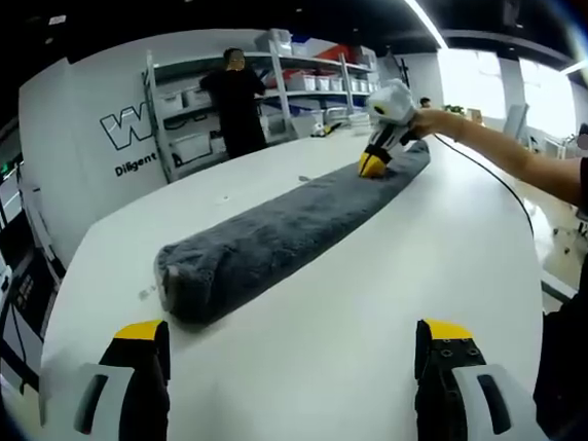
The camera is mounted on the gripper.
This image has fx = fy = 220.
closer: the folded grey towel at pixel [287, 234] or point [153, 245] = folded grey towel at pixel [287, 234]
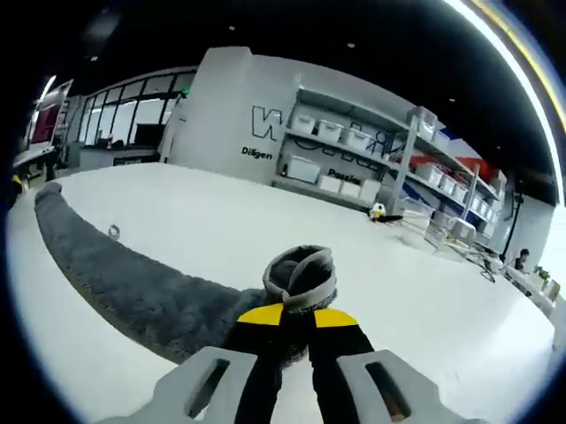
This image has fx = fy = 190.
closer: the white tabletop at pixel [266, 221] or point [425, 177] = white tabletop at pixel [266, 221]
